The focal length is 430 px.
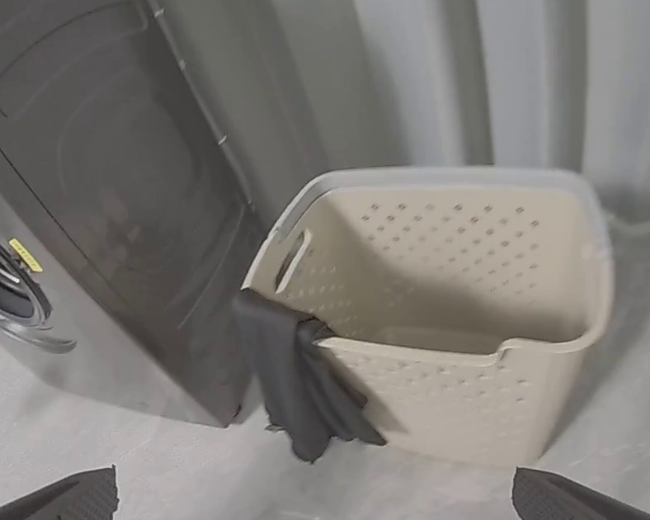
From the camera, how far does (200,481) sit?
703 mm

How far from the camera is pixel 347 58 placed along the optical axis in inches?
29.74

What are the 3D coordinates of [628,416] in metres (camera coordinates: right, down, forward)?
(0.469, 0.240, 0.558)

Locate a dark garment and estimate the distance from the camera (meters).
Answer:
(295,375), 0.471 meters

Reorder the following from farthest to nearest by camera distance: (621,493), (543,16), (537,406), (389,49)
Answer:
1. (389,49)
2. (543,16)
3. (621,493)
4. (537,406)

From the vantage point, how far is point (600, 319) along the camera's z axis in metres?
0.323

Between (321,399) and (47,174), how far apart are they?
42.0 cm

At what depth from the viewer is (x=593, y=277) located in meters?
0.383

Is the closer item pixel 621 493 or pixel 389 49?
pixel 621 493

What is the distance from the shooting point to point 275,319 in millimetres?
440

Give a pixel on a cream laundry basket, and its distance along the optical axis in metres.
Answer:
(503, 402), 0.429 metres

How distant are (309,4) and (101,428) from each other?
964mm

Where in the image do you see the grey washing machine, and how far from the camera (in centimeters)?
(75,121), 46.7 centimeters

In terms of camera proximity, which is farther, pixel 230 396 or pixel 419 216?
pixel 230 396

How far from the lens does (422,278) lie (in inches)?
27.01

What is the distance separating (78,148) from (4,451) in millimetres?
904

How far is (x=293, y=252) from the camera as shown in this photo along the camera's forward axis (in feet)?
2.011

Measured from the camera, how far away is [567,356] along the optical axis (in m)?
0.337

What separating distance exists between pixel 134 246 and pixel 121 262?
3.3 centimetres

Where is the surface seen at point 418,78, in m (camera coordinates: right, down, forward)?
(0.173, -0.330, 0.739)
